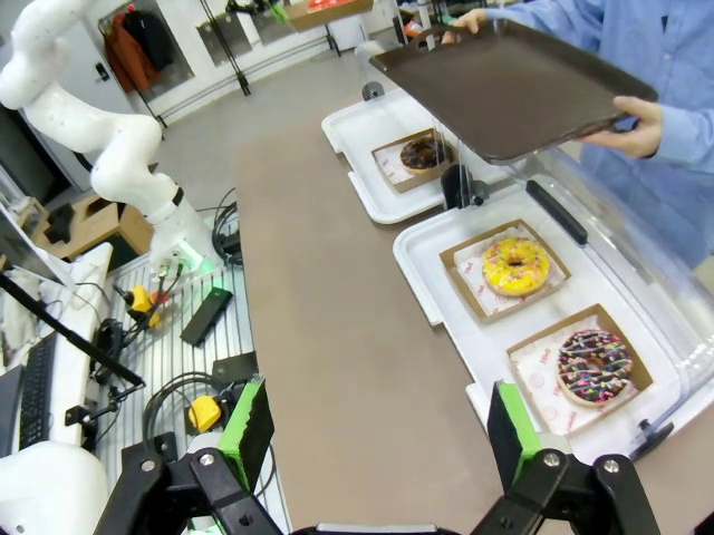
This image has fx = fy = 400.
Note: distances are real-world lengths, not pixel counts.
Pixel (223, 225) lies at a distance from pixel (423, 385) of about 76.1 cm.
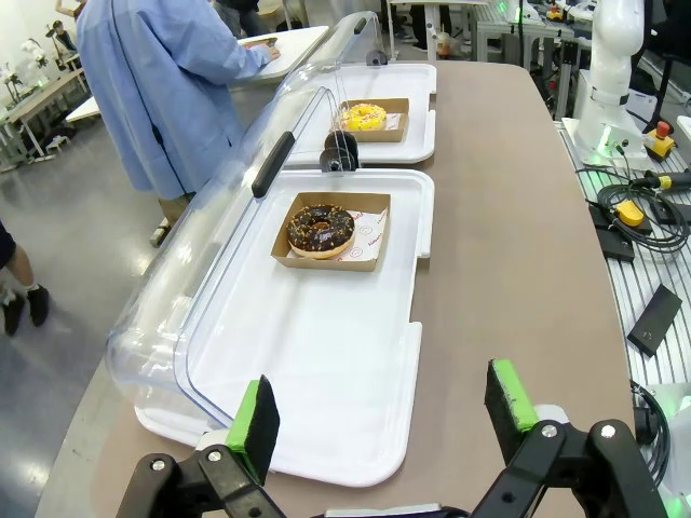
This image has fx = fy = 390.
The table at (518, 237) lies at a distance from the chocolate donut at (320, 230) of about 27.5 cm.
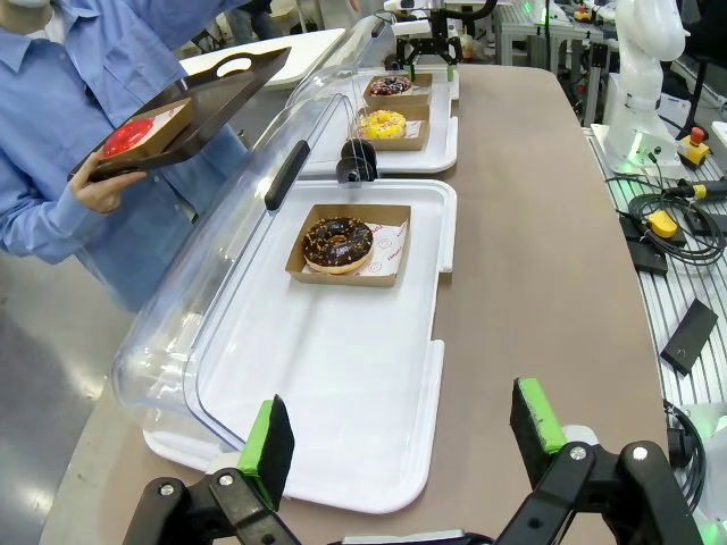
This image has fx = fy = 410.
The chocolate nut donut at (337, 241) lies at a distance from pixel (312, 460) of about 27.5 cm.
